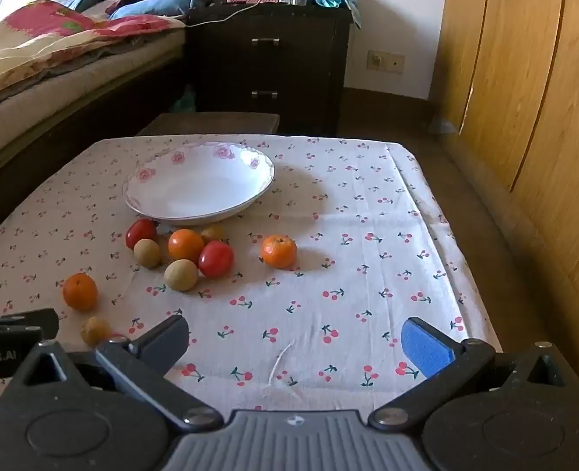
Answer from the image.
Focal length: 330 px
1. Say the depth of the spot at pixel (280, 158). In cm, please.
47.8 centimetres
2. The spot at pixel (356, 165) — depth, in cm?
46.7 centimetres
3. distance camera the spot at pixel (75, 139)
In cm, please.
52.2 centimetres
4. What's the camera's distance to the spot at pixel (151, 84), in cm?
80.6 centimetres
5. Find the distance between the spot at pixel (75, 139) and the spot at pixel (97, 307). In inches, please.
17.5 inches
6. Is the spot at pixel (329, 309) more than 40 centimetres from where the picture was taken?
no
